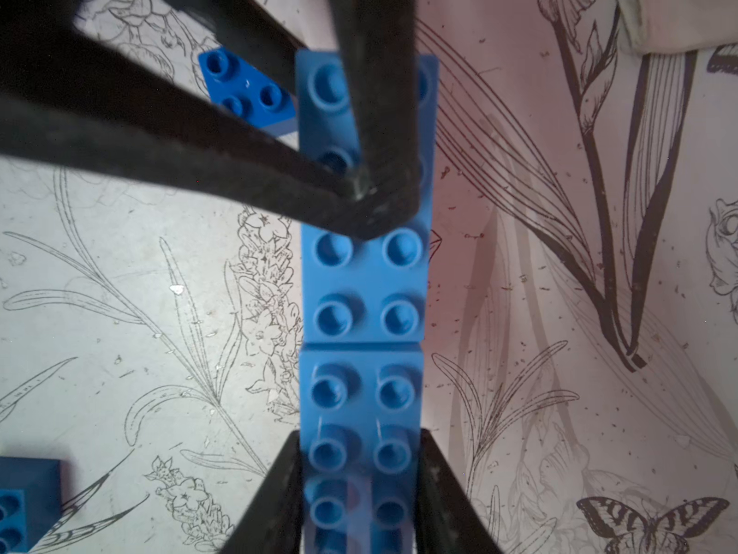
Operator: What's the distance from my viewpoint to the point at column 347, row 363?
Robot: 78mm.
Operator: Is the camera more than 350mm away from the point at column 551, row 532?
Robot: No.
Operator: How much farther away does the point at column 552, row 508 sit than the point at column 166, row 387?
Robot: 28mm.
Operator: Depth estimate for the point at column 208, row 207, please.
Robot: 146mm.
